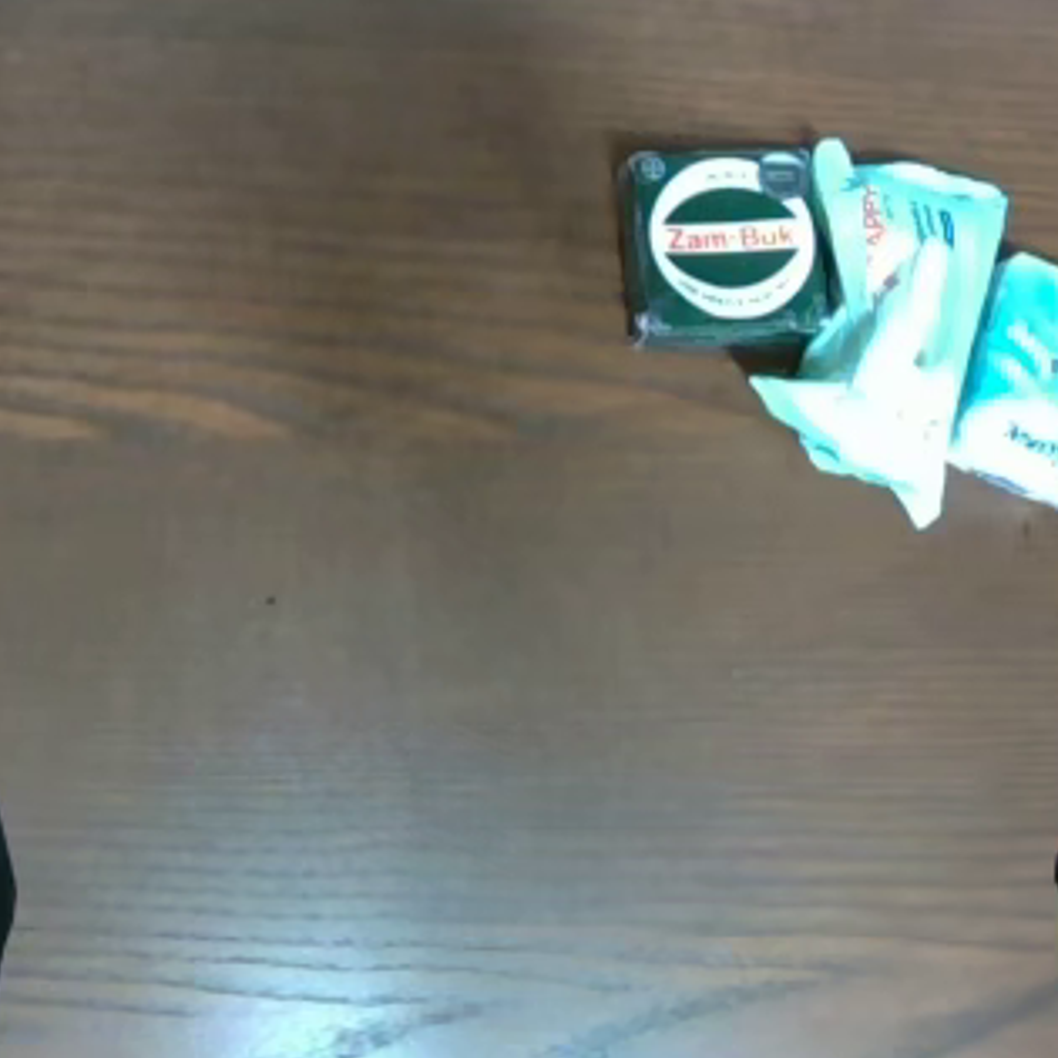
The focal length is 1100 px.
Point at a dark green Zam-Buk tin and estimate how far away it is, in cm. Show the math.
Pixel: (730, 270)
Edges: (629, 248), (821, 248)
Span in the image = 821 - 629 = 192 px
True span ≈ 6.4 cm
Depth = focal length × true span / span in the image = 1100 × 6.4 / 192 = 36.7 cm
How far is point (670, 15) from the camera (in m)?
0.401
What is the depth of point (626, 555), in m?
0.368
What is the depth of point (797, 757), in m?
0.363
